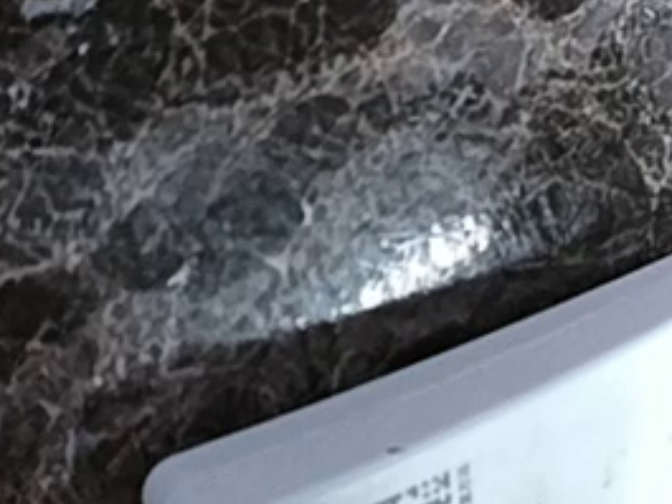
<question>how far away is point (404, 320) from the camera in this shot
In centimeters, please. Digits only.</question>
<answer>12.0</answer>
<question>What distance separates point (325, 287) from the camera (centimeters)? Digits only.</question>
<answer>11.3</answer>
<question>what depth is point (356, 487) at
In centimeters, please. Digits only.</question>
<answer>9.5</answer>
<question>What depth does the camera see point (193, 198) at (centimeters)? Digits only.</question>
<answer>10.1</answer>
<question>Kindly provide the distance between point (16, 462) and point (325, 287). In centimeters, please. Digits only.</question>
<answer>4.5</answer>
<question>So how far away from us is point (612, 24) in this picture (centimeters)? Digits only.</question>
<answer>13.0</answer>
